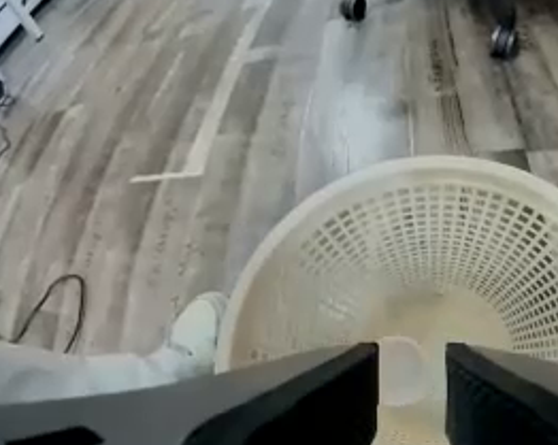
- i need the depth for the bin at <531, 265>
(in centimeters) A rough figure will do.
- Maybe 19cm.
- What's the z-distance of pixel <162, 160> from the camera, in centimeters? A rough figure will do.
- Depth: 74cm.
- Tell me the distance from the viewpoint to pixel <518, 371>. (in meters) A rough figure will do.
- Looks like 0.07m.
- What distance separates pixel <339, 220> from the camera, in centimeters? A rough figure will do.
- The camera is 25cm from pixel <339, 220>.
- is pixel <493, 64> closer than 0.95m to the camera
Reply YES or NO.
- YES
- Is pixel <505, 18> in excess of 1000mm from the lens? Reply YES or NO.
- NO
